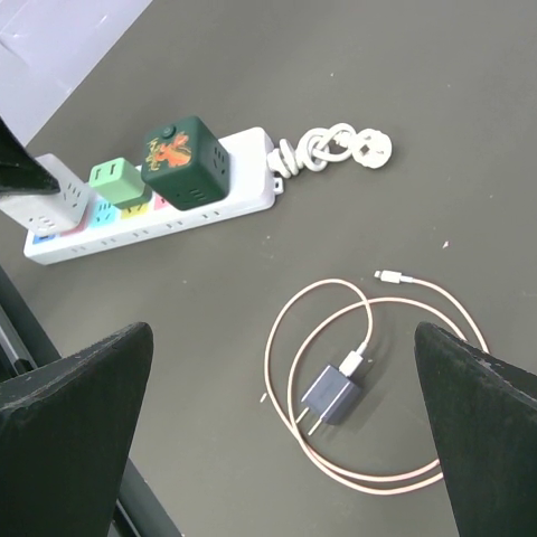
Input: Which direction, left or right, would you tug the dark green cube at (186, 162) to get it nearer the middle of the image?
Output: right
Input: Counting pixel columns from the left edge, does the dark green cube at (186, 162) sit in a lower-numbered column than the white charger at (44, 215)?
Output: no
